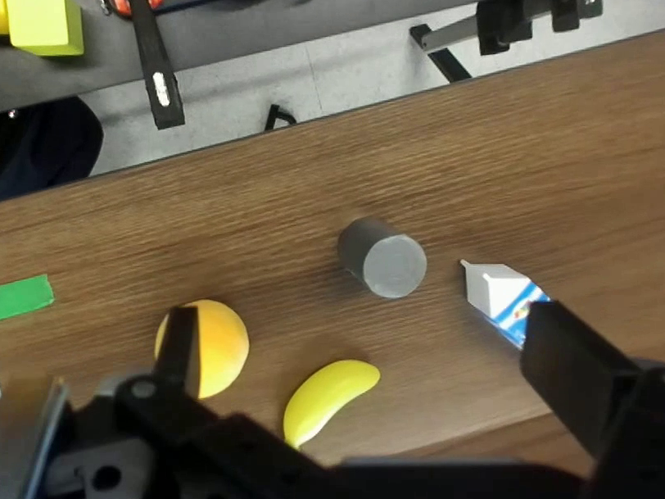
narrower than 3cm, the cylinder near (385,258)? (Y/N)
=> N
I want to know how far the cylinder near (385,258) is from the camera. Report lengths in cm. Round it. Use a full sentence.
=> The photo places the cylinder near (385,258) at a depth of 40cm.
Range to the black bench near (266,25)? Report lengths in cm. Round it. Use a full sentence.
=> The estimated depth of the black bench near (266,25) from the camera is 40cm.
